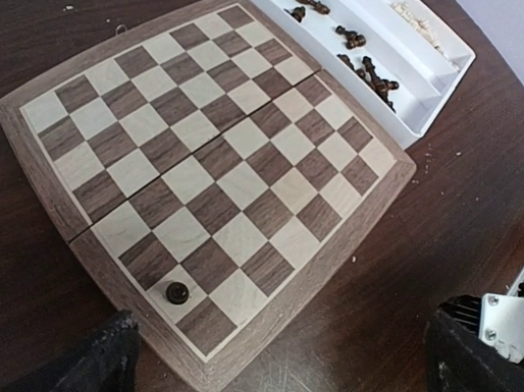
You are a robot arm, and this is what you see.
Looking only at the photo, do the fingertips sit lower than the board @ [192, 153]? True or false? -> true
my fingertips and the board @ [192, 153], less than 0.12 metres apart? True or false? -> false
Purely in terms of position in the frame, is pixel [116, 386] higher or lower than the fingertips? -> lower
